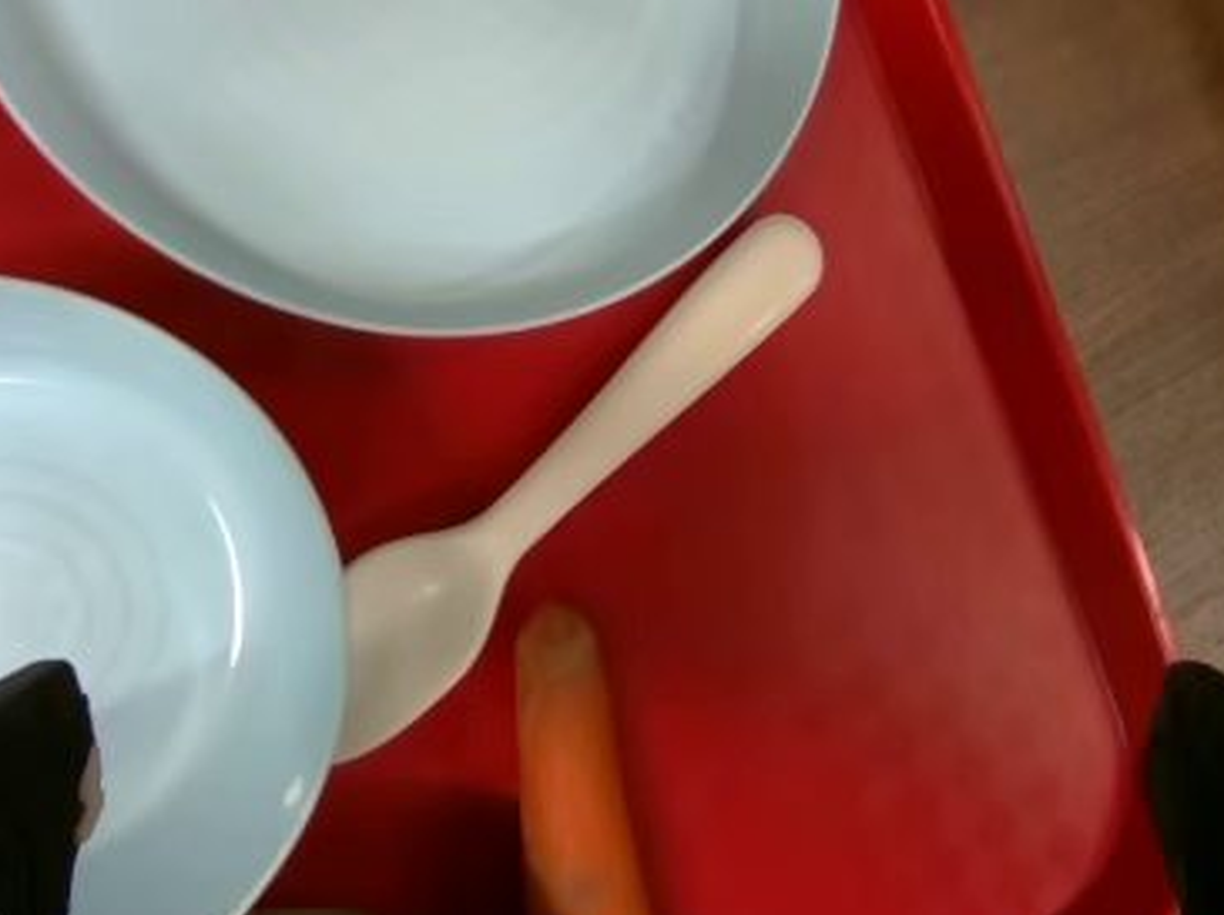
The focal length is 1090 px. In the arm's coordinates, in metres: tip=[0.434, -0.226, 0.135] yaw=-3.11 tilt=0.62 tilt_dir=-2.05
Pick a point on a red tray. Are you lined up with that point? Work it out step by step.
Red tray: at (853, 571)
Spot straight below the gripper: (409, 545)
Error right in the picture ≈ 0.110 m
Error up in the picture ≈ -0.011 m
Picture right, in the arm's axes = (cos(yaw), sin(yaw)) = (cos(-3.11), sin(-3.11)) = (-1.000, -0.032)
Picture up, in the arm's axes = (-sin(yaw), cos(yaw)) = (0.032, -1.000)
Move = error right × picture right + error up × picture up = 0.110 × (-1.000, -0.032) + (-0.011) × (0.032, -1.000) = (-0.110, 0.007) m
New position = tip + move = (0.434, -0.226) + (-0.110, 0.007) = (0.324, -0.219) m
Length of the move = √((-0.110)² + 0.007²) = 0.110 m
Lined up (within 0.02 m)? 0.110 ≥ 0.02, so no
